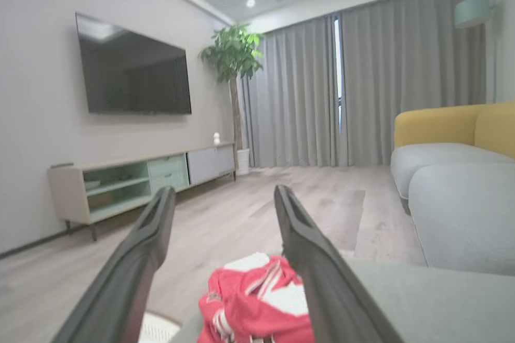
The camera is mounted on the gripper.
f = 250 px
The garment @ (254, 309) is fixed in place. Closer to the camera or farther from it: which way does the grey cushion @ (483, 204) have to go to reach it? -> Closer.
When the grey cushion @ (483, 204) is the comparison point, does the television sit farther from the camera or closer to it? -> Farther.
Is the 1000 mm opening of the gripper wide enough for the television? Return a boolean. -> True
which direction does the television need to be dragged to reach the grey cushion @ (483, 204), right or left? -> Right.
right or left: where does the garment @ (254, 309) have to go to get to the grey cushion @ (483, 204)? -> Right.
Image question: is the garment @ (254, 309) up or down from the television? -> Down.
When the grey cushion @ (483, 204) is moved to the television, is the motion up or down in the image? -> Up.
